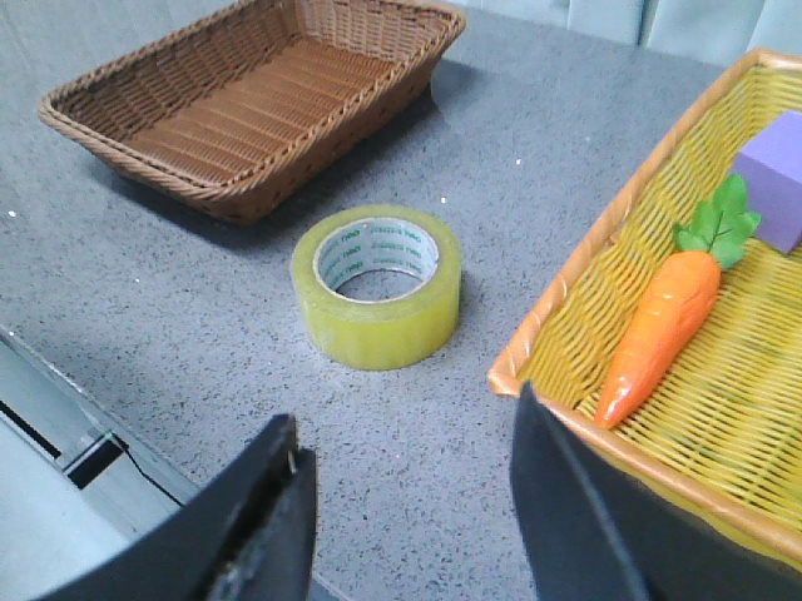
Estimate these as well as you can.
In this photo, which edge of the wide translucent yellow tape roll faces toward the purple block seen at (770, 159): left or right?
Right
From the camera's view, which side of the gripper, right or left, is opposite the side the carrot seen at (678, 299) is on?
Left
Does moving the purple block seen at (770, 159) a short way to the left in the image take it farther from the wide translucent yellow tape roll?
No
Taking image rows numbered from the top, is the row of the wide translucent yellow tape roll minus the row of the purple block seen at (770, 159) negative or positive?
Positive
